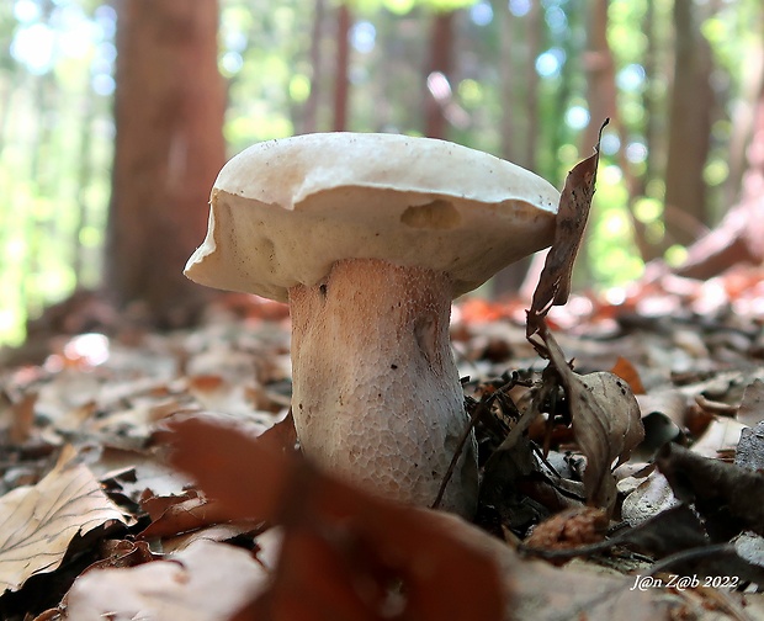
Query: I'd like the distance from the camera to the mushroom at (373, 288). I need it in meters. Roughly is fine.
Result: 0.32m
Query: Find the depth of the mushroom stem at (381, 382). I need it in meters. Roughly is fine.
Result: 0.31m
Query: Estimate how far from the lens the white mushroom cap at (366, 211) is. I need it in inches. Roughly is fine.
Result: 11in
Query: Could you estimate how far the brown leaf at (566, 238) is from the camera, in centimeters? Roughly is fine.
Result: 29cm
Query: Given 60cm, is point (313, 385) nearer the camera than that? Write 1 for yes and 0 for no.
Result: 1
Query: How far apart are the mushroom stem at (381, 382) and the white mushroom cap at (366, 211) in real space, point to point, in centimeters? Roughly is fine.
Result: 6cm
